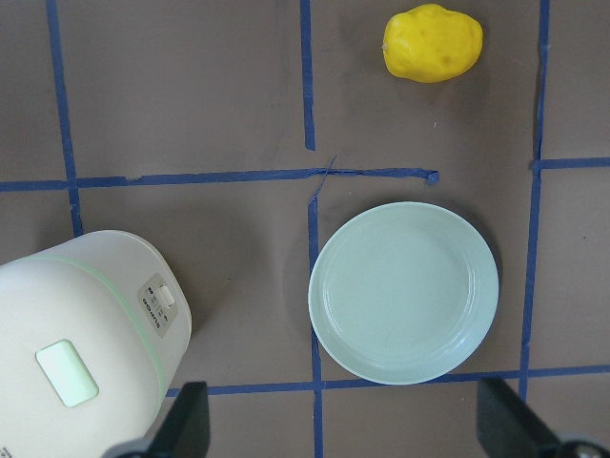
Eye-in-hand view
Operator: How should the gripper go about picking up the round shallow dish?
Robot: Pinch it by the rim with one finger inside and one outside, and keep it level as you lift.
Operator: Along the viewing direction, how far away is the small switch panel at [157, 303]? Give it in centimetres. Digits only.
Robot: 37.6
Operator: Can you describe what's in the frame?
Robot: A wrist-camera view of a dark tabletop with a grid of blue tape, holding a pale round plate, a lumpy yellow object and a rounded white appliance, with dark gripper fingers at the bottom edge.
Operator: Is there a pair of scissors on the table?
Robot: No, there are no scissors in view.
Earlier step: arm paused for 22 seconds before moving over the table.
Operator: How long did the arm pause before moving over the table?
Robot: It paused for 22 seconds.
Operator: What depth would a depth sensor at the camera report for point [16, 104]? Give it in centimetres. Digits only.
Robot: 43.4
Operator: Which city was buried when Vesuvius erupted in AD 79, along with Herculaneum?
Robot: Pompeii was buried in that eruption.
